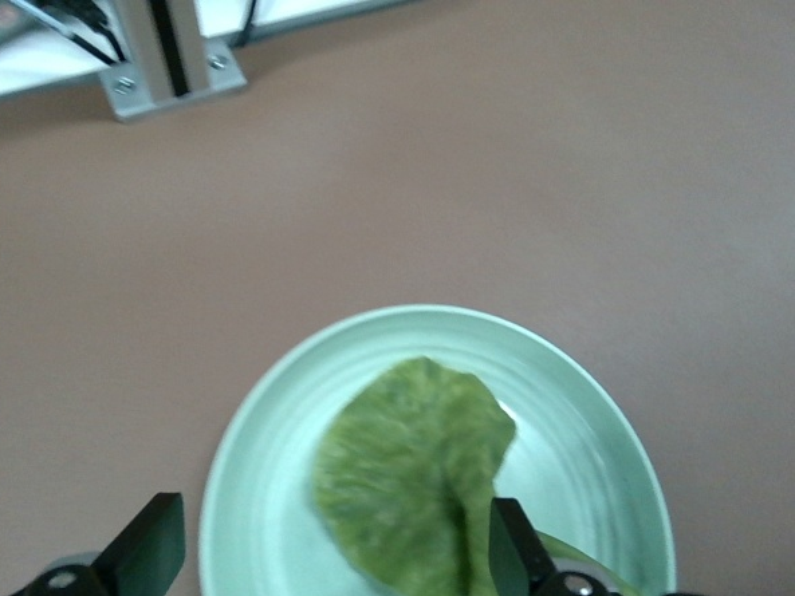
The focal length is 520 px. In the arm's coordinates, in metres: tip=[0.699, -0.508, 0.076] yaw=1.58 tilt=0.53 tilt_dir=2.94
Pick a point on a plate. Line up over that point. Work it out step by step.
Plate: pixel (278, 581)
Going straight down, the gripper lands at: (328, 534)
Error right in the picture ≈ -0.020 m
Error up in the picture ≈ -0.018 m
Picture right, in the arm's axes = (cos(yaw), sin(yaw)) = (cos(1.58), sin(1.58)) = (-0.009, 1.000)
Picture up, in the arm's axes = (-sin(yaw), cos(yaw)) = (-1.000, -0.009)
Move = error right × picture right + error up × picture up = -0.020 × (-0.009, 1.000) + (-0.018) × (-1.000, -0.009) = (0.018, -0.020) m
Goal = tip + move = (0.699, -0.508) + (0.018, -0.020) = (0.717, -0.528) m
Length of the move = √(0.018² + (-0.020)²) = 0.027 m
Lined up to begin with (within 0.02 m)? 0.027 ≥ 0.02, so no
